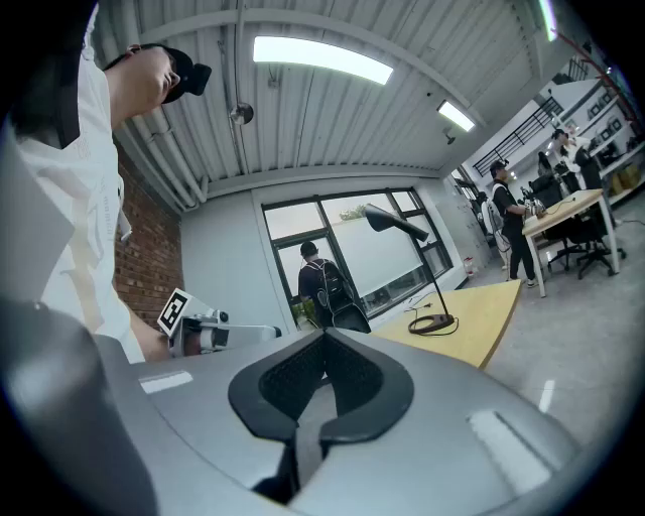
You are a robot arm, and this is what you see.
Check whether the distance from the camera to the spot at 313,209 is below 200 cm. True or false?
False

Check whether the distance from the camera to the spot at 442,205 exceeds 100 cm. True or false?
True

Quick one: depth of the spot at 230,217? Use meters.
About 1.867 m

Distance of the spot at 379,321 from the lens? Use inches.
About 77.9 in

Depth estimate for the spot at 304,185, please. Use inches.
About 90.1 in

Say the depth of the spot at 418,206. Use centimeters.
About 339.6 cm

